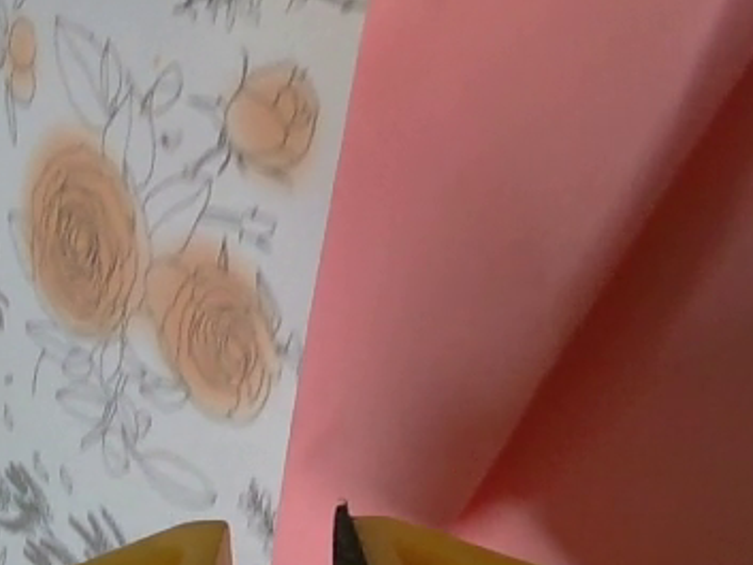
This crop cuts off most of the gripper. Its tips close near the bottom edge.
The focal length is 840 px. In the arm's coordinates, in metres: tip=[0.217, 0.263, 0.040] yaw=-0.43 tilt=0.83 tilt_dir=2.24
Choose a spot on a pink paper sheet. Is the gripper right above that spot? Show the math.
Pink paper sheet: pixel (645, 212)
Going straight down, the gripper lands at: (432, 482)
Error right in the picture ≈ 0.027 m
Error up in the picture ≈ 0.038 m
Picture right, in the arm's axes = (cos(yaw), sin(yaw)) = (cos(-0.43), sin(-0.43)) = (0.909, -0.417)
Picture up, in the arm's axes = (-sin(yaw), cos(yaw)) = (0.417, 0.909)
Move = error right * picture right + error up * picture up = 0.027 * (0.909, -0.417) + 0.038 * (0.417, 0.909) = (0.040, 0.023) m
Goal = tip + move = (0.217, 0.263) + (0.040, 0.023) = (0.257, 0.286) m
Length of the move = sqrt(0.040^2 + 0.023^2) = 0.046 m
Lined up (within 0.02 m)? 0.046 >= 0.02, so no
